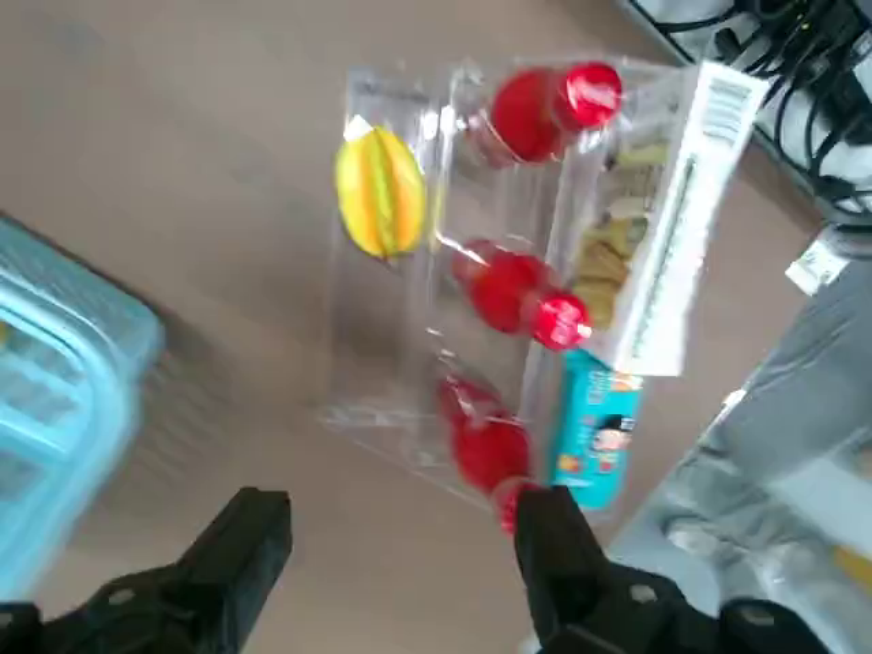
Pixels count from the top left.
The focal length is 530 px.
The real-world width of the yellow fruit at [379, 180] is close to 70 millimeters.
From the camera's viewpoint, the farther of the yellow fruit at [379, 180] and the red drink bottle at [542, 105] is the yellow fruit.
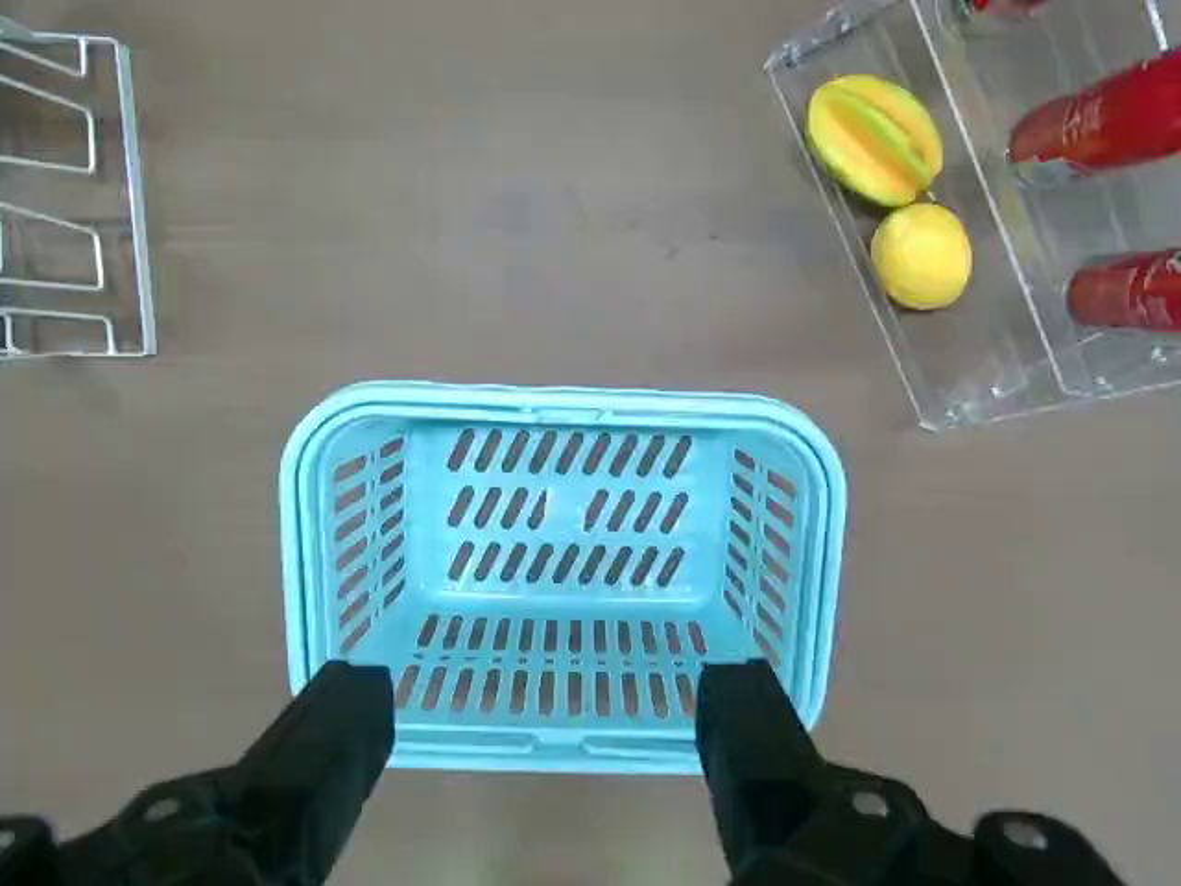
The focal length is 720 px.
The real-world width of the small round yellow fruit is close to 64 millimeters.
From the camera's viewpoint, the farther of the red bottle at [1121, 120] and the small round yellow fruit is the small round yellow fruit.
